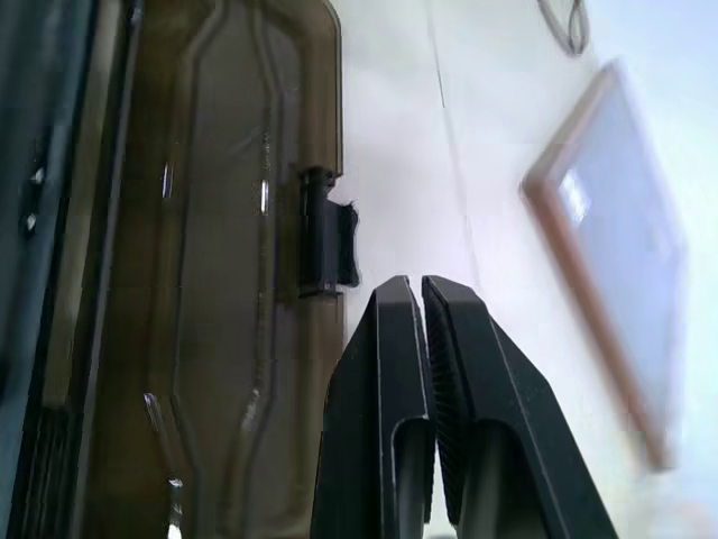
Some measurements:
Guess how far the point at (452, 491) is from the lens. 65 mm
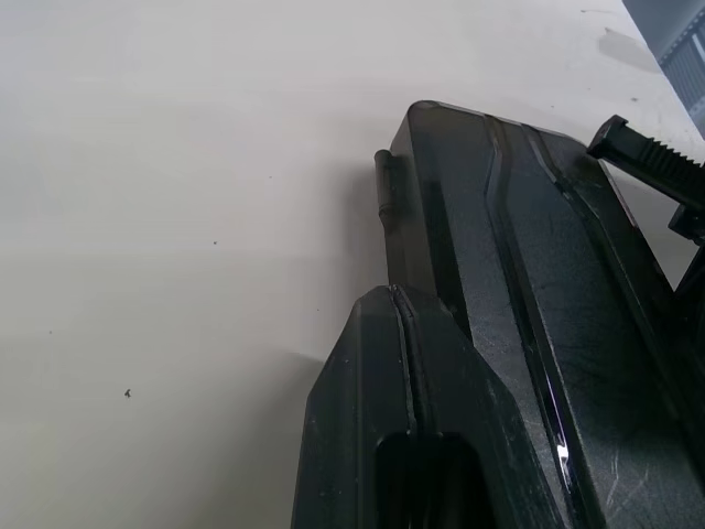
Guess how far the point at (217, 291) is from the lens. 112 mm
